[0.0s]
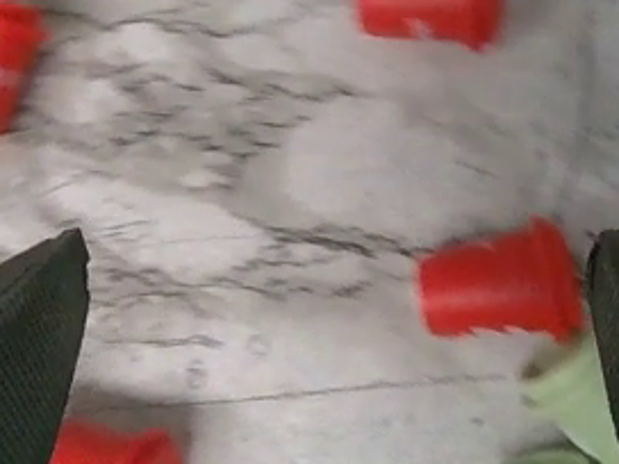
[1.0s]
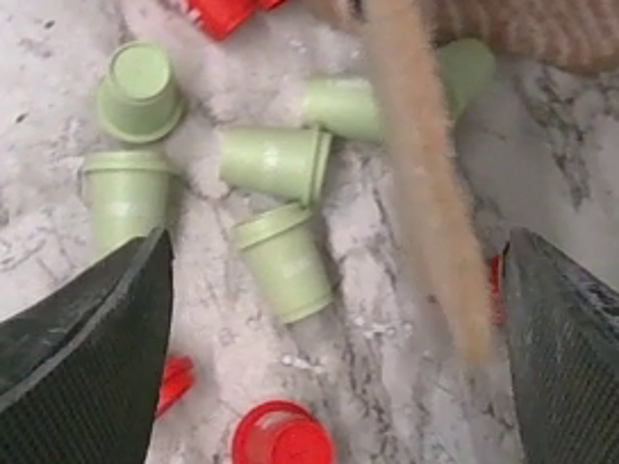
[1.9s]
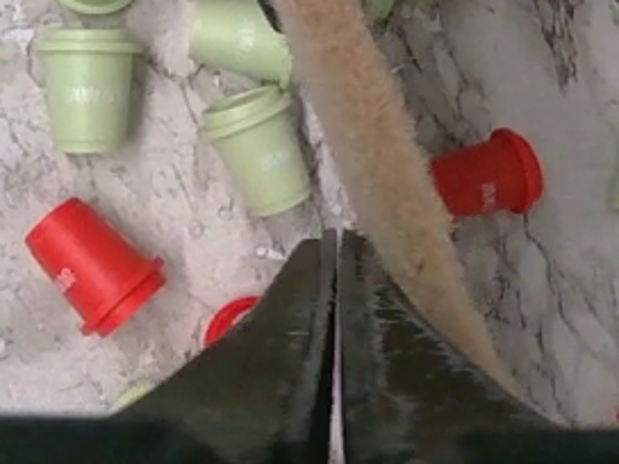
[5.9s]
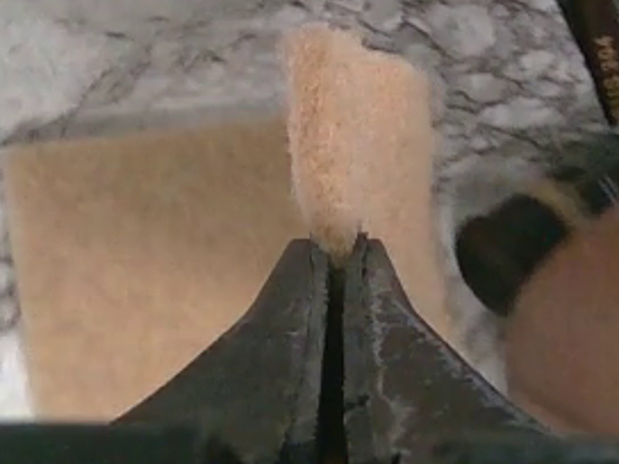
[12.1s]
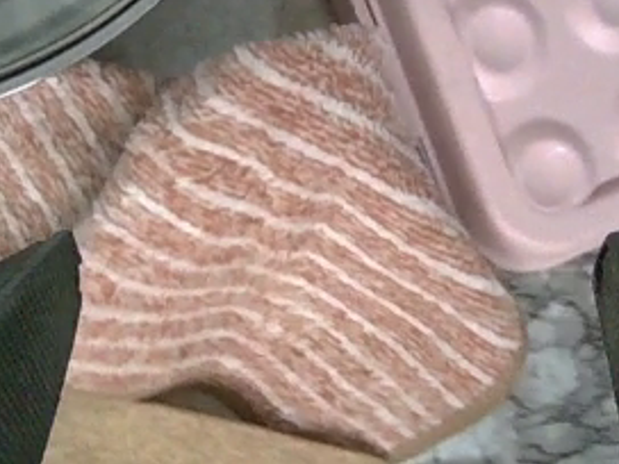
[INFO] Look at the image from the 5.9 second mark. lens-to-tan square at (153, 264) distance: 0.289 metres
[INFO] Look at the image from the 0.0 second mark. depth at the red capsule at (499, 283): 0.249 metres
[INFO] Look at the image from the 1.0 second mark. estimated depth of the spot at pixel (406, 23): 0.195 metres
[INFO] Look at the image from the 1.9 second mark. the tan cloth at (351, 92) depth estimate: 0.125 metres
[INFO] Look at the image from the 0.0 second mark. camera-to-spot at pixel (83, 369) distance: 0.291 metres
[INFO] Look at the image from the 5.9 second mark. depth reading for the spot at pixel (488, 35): 0.365 metres
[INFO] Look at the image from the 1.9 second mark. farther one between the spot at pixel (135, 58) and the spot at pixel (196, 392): The spot at pixel (135, 58)
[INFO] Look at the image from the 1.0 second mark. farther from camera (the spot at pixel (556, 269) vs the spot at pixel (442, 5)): The spot at pixel (442, 5)
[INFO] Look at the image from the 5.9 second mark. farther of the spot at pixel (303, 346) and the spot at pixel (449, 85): The spot at pixel (449, 85)
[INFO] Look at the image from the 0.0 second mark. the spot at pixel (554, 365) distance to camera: 0.246 metres
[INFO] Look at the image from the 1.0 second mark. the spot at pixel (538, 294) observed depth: 0.128 metres
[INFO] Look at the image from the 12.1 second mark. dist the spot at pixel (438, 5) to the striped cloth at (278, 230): 0.094 metres
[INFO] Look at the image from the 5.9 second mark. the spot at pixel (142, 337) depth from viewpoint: 0.291 metres
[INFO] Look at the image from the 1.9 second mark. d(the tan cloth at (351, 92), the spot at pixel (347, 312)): 0.033 metres
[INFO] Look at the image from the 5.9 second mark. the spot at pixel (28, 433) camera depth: 0.035 metres
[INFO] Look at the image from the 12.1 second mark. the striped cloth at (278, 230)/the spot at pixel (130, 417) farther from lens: The spot at pixel (130, 417)
